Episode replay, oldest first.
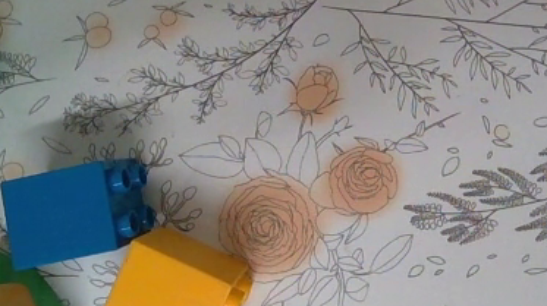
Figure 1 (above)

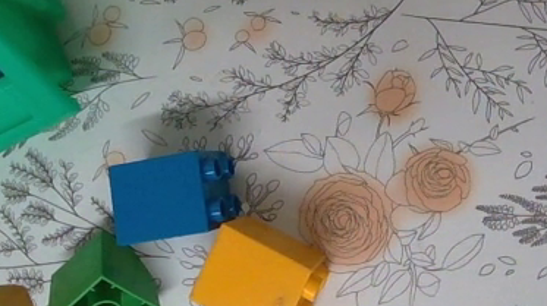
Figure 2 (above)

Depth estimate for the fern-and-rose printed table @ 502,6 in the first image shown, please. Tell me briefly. Around 22.4 cm.
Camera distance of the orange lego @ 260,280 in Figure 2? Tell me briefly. Maybe 21.1 cm.
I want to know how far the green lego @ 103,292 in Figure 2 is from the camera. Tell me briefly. 23.4 cm.
